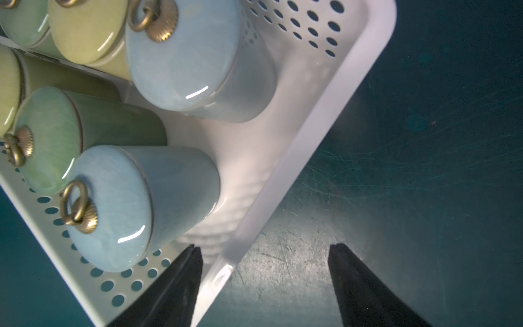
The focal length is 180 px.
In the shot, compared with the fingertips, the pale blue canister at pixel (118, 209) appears higher.
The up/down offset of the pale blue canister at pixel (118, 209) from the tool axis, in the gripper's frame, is 1.4cm up.
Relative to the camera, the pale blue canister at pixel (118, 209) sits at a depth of 10.7cm.
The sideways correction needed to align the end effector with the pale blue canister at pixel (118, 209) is 8.4cm to the left.
